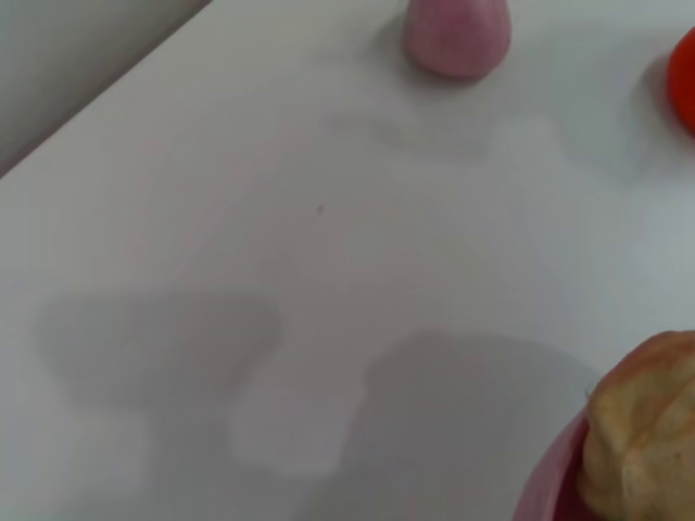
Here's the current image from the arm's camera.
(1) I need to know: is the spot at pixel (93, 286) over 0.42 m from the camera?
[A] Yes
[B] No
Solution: B
